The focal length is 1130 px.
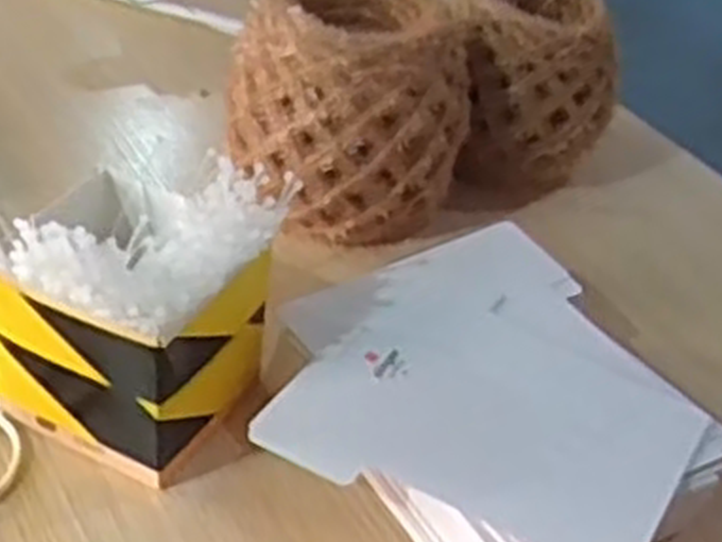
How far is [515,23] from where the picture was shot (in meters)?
0.751

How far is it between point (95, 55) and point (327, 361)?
0.457 metres

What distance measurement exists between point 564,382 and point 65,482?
9.93 inches

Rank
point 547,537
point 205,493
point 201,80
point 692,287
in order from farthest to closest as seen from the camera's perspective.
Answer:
1. point 201,80
2. point 692,287
3. point 205,493
4. point 547,537

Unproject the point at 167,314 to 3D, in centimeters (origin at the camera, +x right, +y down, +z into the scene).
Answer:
(-8.3, 1.9, 48.1)

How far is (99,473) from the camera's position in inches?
21.67

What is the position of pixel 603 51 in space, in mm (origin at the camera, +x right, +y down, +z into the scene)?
(161, -145, 765)

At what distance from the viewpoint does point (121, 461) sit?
55.3 cm

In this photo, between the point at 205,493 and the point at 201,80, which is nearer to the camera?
the point at 205,493

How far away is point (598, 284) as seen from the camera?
75.4cm

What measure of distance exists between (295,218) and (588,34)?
0.755ft

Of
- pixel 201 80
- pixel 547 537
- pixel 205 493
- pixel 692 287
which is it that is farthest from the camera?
pixel 201 80

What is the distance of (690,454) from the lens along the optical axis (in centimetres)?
53.0

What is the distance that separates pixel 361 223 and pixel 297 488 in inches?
8.18

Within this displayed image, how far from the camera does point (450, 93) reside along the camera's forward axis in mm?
700

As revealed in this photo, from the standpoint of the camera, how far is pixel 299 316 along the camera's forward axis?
592 mm

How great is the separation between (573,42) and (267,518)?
0.386m

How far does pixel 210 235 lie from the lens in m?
0.511

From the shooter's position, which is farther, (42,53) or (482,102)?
(42,53)

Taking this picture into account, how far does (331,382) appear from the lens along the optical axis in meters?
0.549

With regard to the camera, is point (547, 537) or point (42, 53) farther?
point (42, 53)

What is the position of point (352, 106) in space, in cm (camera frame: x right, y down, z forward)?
(-0.5, -9.6, 66.7)

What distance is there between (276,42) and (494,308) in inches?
8.24
